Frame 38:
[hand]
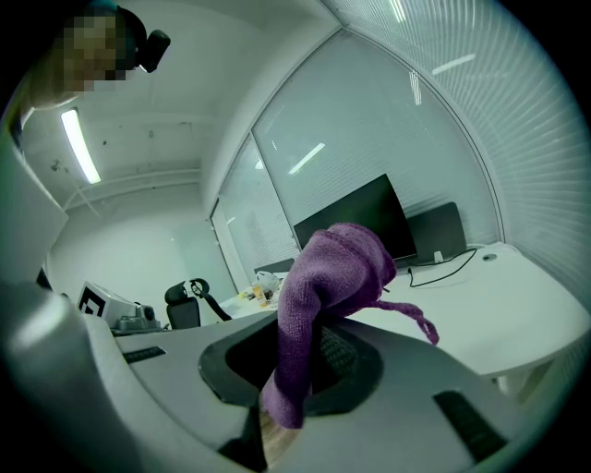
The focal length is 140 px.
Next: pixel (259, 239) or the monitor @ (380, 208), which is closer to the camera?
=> the monitor @ (380, 208)
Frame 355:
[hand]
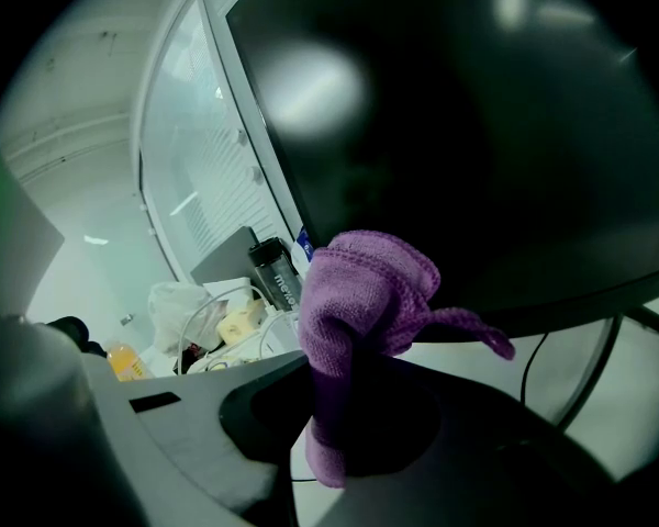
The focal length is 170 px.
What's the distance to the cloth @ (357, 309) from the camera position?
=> roughly 75 mm
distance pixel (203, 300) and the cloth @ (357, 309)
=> roughly 510 mm
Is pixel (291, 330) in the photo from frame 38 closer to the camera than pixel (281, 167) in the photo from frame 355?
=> yes
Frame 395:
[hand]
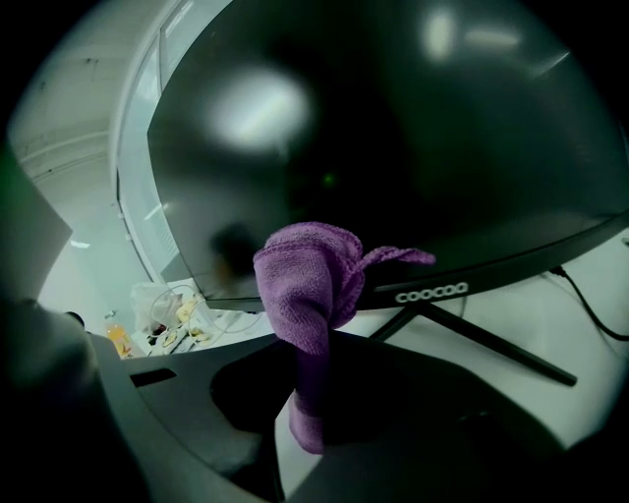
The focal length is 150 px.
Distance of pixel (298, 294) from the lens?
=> roughly 83 mm
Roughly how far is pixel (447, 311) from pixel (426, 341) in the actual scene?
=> roughly 47 mm
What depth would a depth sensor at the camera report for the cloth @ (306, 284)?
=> roughly 84 mm
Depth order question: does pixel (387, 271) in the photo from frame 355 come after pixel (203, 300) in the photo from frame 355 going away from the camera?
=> no
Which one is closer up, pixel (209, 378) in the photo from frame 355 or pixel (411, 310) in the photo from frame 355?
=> pixel (209, 378) in the photo from frame 355
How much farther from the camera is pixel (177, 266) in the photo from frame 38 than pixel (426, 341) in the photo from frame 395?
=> 2112 mm
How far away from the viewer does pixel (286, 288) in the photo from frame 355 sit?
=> roughly 320 mm
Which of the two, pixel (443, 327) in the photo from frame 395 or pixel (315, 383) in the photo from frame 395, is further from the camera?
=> pixel (443, 327) in the photo from frame 395
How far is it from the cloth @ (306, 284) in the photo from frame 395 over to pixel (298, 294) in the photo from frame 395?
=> roughly 7 mm
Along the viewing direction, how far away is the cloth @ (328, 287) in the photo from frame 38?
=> roughly 72 mm
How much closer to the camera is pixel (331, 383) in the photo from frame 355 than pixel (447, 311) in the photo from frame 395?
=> 64 mm
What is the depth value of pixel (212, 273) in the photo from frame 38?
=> roughly 2585 mm
